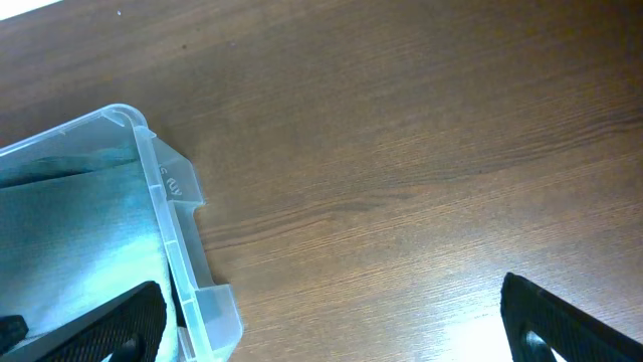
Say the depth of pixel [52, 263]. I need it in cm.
36.9 centimeters.
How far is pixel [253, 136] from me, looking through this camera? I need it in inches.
Its depth is about 16.8 inches.
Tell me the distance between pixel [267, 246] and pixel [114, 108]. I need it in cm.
I get 22.0 centimeters.
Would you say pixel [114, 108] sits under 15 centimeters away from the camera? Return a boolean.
False
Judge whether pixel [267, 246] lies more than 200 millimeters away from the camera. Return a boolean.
True
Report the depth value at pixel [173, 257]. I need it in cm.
28.3 centimeters.
